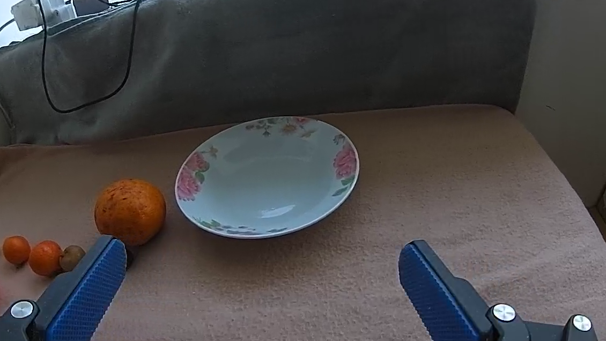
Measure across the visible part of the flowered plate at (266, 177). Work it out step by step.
Actual span ≈ 17.8 cm
Opposite edges: (175, 196), (359, 159)
Span in pixels = sqrt((359 - 175)^2 + (196 - 159)^2) = 188 px
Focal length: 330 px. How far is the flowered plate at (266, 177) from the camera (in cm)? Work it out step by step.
Depth = focal length * actual span / span in pixels = 330 * 17.8 / 188 = 31.2 cm
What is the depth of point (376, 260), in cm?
23.9
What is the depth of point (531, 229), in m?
0.213
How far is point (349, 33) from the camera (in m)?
0.340
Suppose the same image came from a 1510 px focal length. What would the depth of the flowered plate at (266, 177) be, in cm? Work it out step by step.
Depth = focal length * actual span / span in pixels = 1510 * 17.8 / 188 = 143.0 cm
